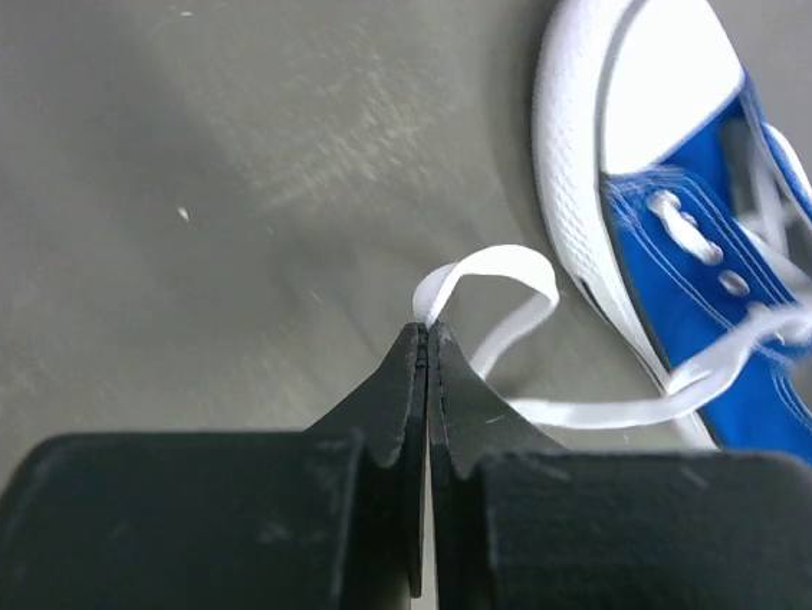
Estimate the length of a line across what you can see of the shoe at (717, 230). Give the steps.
Actual size ≈ 9.0 cm
Opposite edges: (586, 299), (808, 183)
Size in the image = sqrt((808 - 586)^2 + (299 - 183)^2) = 250 px
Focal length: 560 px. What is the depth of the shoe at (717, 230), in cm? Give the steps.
Depth = focal length * actual size / size in the image = 560 * 9.0 / 250 = 20.2 cm
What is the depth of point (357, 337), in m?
0.189
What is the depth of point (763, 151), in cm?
19.6
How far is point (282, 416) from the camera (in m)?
0.181
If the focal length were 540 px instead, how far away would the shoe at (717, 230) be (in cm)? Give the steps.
Depth = focal length * actual size / size in the image = 540 * 9.0 / 250 = 19.4 cm
